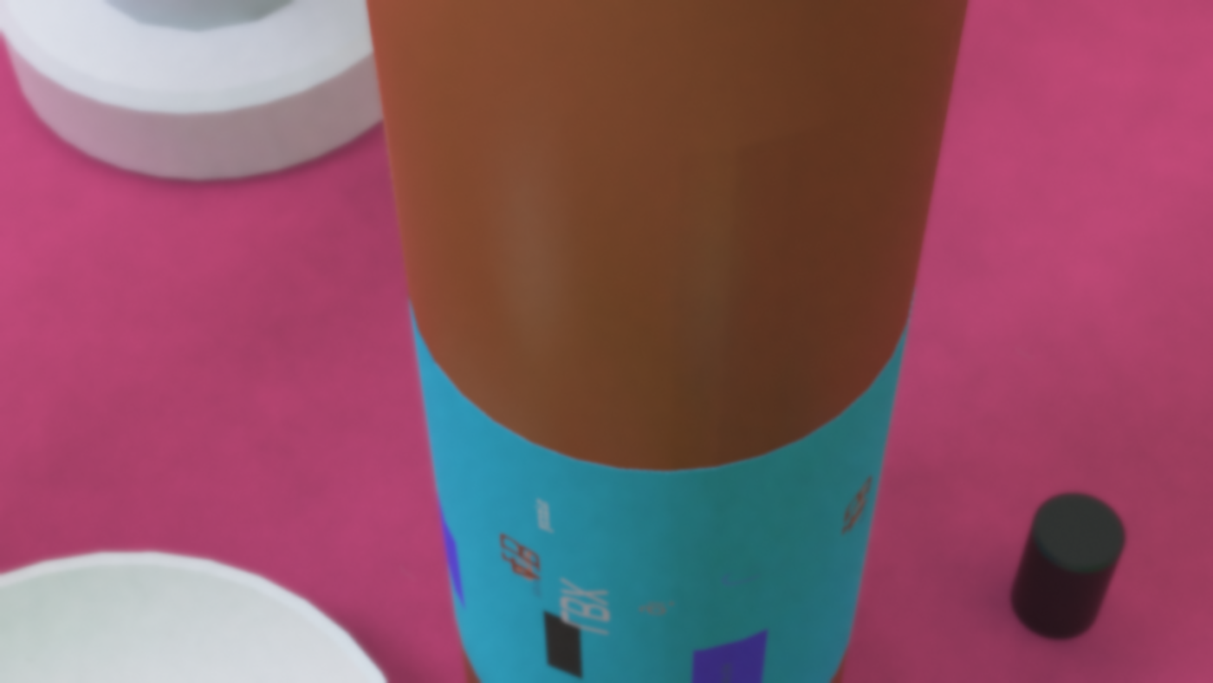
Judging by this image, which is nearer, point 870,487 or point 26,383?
point 870,487

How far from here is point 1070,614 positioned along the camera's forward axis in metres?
0.466

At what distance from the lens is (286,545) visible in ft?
1.622

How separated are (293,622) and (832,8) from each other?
0.241 meters

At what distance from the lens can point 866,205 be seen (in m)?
0.285

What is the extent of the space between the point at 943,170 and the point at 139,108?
0.726 ft

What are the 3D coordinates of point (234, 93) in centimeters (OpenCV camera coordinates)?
(-9.9, -6.6, 53.8)

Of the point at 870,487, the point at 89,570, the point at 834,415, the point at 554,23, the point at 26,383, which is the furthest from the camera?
the point at 26,383

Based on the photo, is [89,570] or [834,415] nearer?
[834,415]

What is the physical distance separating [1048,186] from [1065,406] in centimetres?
7.4

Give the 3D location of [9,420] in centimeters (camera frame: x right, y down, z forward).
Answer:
(-15.3, 2.0, 51.7)

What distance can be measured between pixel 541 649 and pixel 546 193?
138 mm

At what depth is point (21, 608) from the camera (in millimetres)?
456

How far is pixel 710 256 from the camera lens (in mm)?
279

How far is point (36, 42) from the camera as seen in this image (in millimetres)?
548

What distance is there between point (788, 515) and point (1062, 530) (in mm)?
133

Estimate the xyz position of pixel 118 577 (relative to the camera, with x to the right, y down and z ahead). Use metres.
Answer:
(-0.111, 0.054, 0.457)

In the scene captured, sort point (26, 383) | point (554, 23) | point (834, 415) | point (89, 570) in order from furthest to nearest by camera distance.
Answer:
point (26, 383) → point (89, 570) → point (834, 415) → point (554, 23)

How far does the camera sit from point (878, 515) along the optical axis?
0.498 meters

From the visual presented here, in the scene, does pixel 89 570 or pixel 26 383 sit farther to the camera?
pixel 26 383

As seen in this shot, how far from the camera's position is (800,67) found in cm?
25.8

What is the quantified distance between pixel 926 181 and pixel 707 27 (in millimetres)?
62

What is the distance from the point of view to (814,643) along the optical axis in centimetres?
39.8
